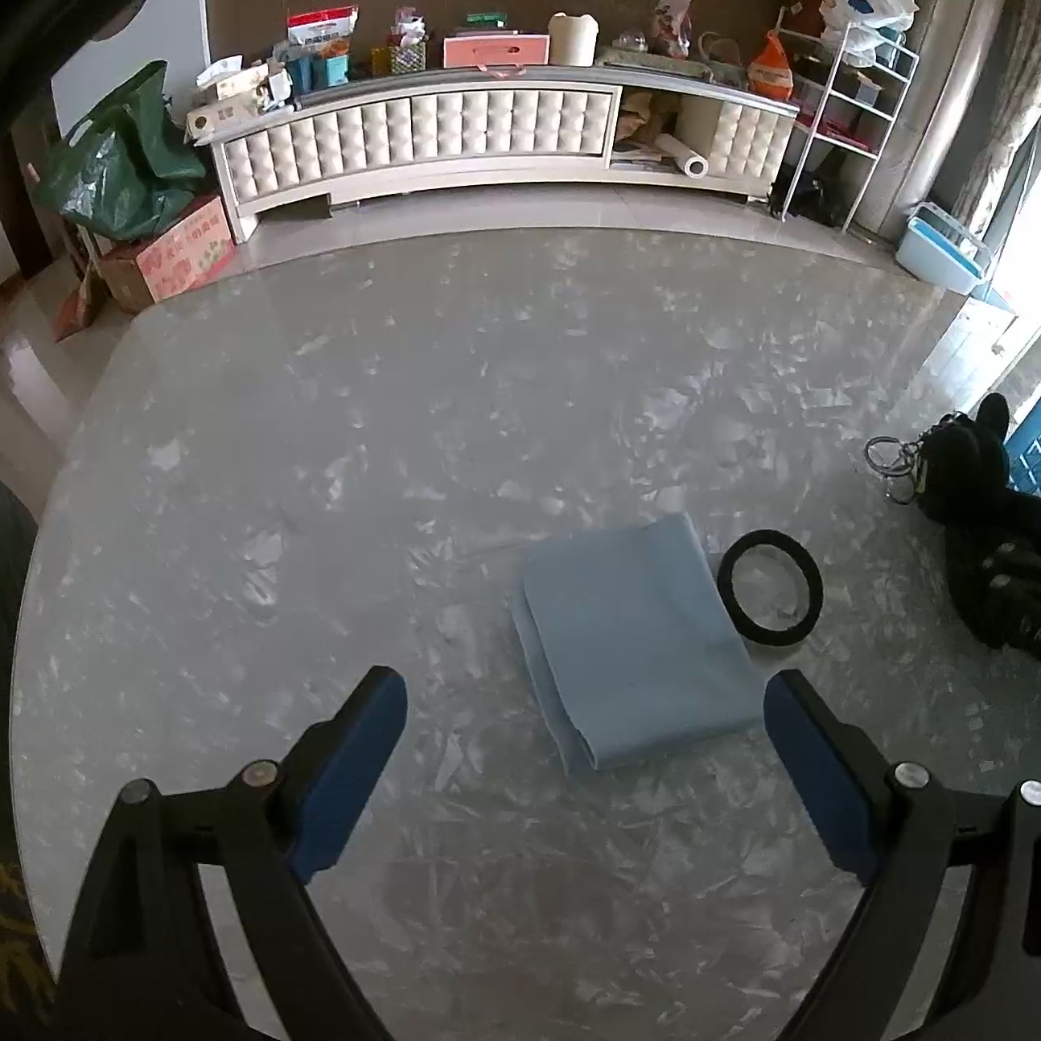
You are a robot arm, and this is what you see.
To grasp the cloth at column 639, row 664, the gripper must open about 6.9 cm.
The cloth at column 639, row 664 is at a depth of 15.5 cm.
